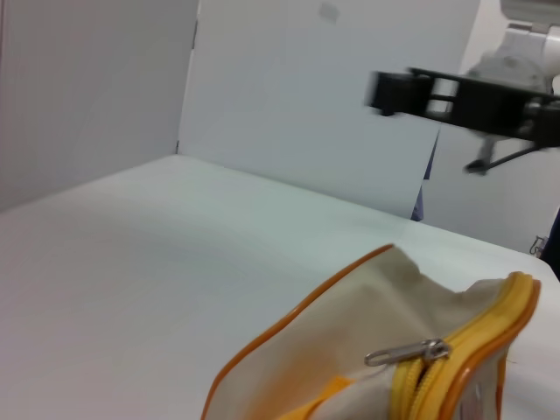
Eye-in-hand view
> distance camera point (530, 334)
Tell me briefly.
Measured from the camera, point (530, 334) is 514 millimeters away.
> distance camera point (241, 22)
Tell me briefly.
Measured from the camera, point (241, 22) is 803 millimeters away.
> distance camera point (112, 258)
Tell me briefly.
Measured from the camera, point (112, 258) is 485 millimeters away.
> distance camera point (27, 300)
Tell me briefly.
Measured from the camera, point (27, 300) is 396 millimeters away.
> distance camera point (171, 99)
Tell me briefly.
Measured from the camera, point (171, 99) is 809 millimeters away.
